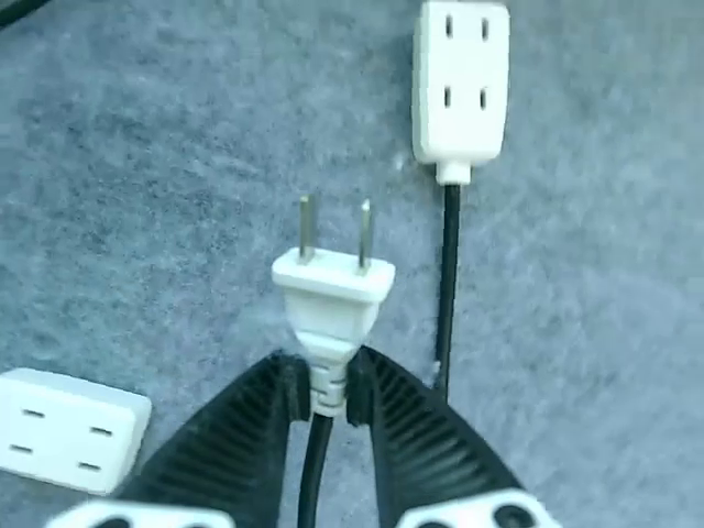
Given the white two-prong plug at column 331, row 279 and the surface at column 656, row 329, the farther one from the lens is the surface at column 656, row 329.
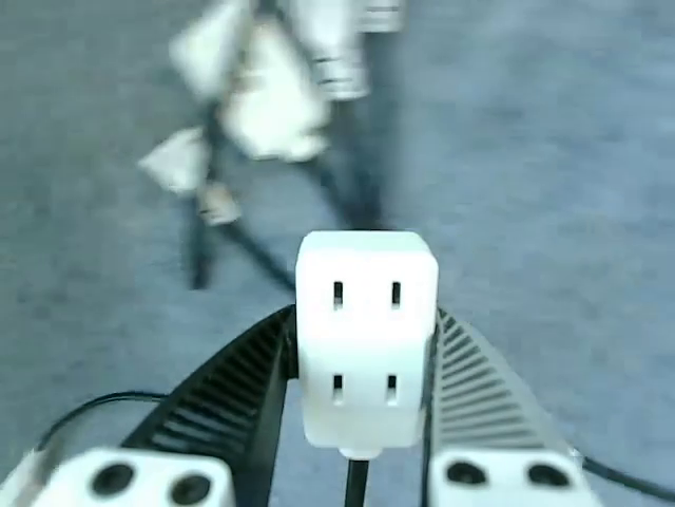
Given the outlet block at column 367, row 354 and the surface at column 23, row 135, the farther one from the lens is the surface at column 23, row 135.
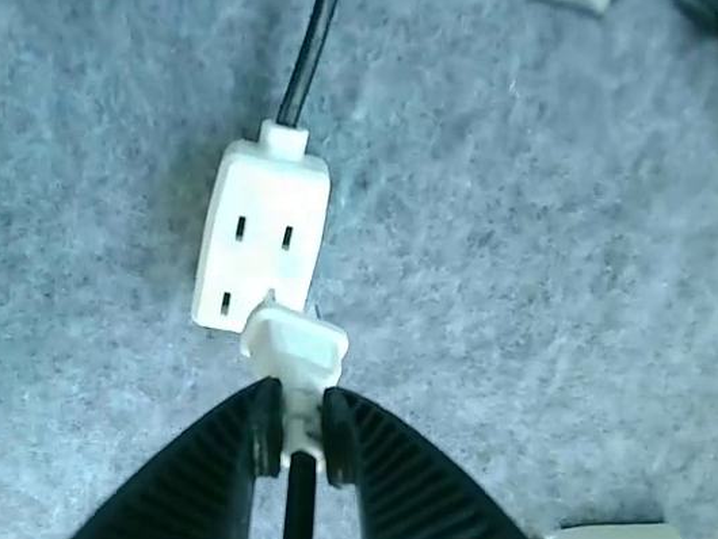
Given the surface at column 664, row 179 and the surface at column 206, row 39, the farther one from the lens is the surface at column 664, row 179.
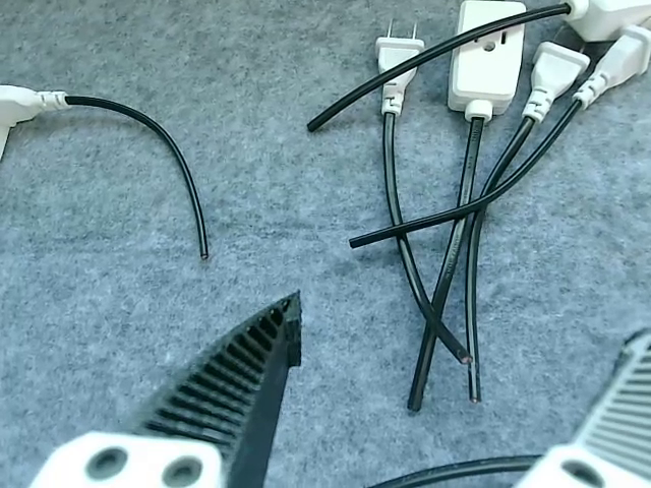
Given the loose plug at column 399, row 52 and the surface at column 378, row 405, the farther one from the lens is the loose plug at column 399, row 52.
